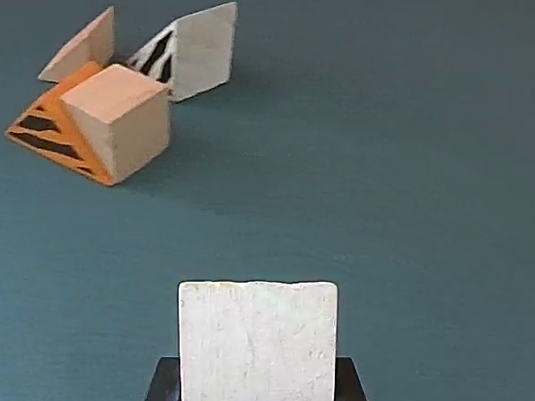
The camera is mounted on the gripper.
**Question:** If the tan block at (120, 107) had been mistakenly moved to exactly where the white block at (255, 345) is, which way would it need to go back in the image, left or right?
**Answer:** left

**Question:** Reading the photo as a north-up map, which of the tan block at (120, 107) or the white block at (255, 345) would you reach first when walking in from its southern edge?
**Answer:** the white block

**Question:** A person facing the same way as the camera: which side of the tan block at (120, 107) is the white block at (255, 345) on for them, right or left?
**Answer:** right

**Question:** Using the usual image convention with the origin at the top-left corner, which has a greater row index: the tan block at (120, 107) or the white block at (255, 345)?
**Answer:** the white block

